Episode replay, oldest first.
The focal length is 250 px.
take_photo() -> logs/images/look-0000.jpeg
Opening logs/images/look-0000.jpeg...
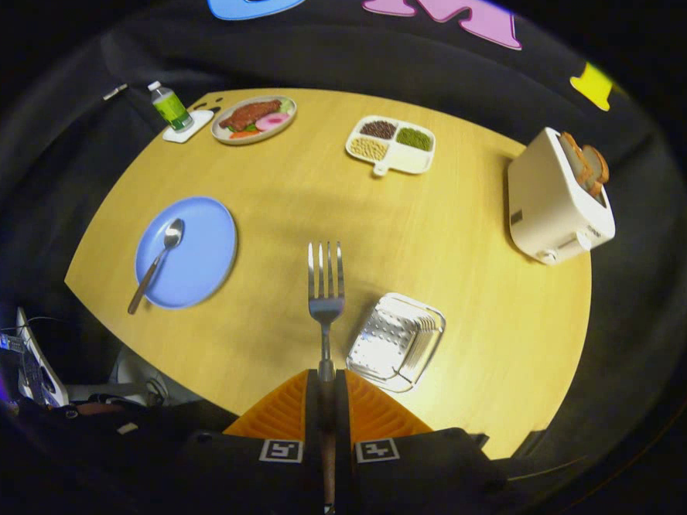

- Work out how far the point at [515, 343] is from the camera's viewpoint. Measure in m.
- ~0.282 meters
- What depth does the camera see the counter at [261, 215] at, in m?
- ~0.386 meters
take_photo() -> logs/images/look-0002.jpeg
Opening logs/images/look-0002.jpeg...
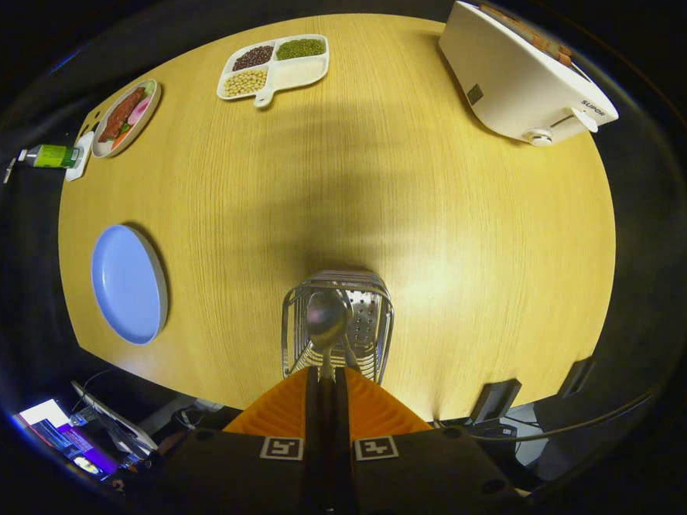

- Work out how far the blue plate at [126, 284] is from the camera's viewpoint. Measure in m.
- ~0.295 meters
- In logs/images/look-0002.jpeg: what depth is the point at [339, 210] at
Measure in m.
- ~0.250 meters
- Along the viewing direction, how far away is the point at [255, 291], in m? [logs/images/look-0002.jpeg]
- ~0.271 meters
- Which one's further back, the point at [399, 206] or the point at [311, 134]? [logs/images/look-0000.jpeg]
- the point at [311, 134]
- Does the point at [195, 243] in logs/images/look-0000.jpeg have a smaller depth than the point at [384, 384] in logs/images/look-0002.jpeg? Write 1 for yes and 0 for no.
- 0
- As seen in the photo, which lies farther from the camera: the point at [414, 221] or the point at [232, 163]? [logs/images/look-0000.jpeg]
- the point at [232, 163]
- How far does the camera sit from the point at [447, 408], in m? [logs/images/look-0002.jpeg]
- ~0.253 meters
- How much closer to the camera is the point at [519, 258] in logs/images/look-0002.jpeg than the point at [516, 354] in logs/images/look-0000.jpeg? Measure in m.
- 0.052 meters
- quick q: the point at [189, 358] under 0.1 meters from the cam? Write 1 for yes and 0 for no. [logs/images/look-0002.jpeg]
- 0
